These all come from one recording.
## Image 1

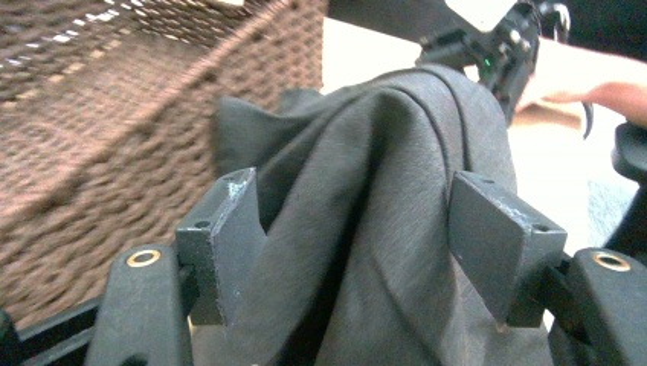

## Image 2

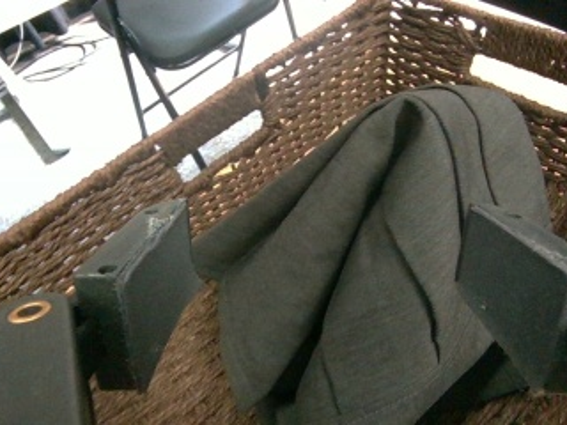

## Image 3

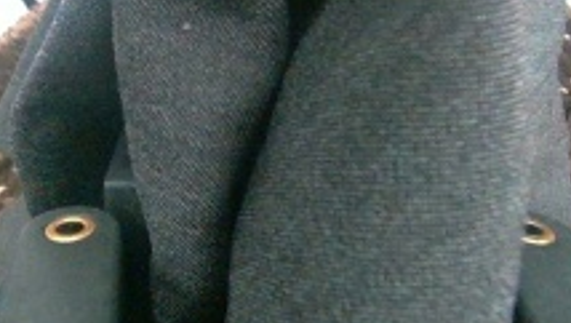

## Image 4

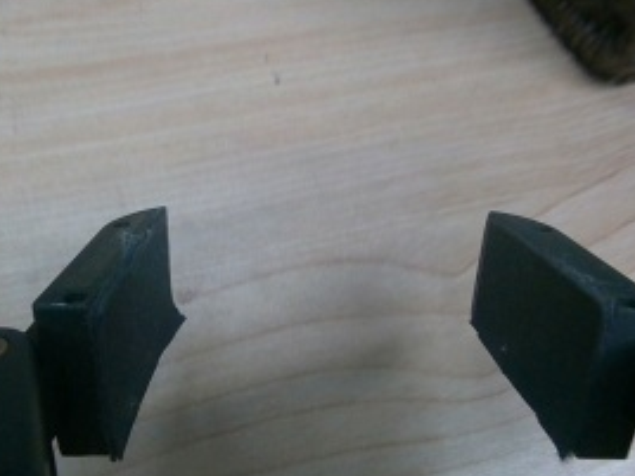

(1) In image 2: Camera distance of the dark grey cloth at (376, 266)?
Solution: I'd say 165 mm.
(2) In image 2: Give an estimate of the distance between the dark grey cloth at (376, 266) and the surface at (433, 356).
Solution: It comes to 45 mm.
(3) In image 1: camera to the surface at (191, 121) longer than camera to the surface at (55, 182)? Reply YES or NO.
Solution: YES
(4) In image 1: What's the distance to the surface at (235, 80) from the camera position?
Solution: I'd estimate 214 mm.
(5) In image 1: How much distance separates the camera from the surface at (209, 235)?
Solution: It's 72 mm away.
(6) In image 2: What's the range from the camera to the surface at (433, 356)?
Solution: It's 161 mm away.
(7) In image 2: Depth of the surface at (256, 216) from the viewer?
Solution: Somewhere near 219 mm.
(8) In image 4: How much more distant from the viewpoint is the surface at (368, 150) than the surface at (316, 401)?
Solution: The surface at (368, 150) is farther by 28 mm.
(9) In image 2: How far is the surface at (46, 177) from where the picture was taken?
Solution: About 1249 mm.
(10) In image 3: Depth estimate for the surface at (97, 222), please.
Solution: Its depth is about 76 mm.
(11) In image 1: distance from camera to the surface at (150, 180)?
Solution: 180 mm, roughly.
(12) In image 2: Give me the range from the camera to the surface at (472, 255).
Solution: It's roughly 94 mm from the lens.
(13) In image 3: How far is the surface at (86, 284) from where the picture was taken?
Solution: Roughly 66 mm.
